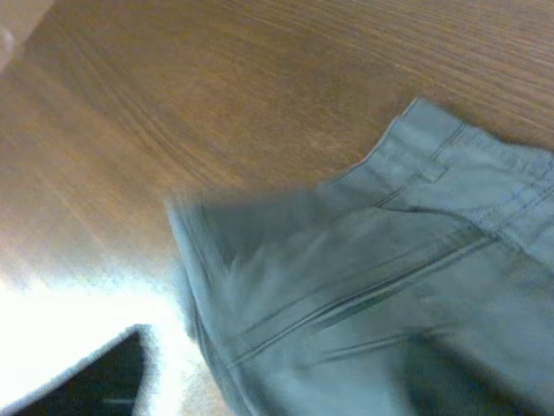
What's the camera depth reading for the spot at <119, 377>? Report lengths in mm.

72

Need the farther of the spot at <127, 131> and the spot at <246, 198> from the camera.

spot at <127, 131>

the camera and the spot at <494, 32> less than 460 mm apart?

yes

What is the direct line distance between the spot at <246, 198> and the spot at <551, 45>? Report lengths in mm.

248

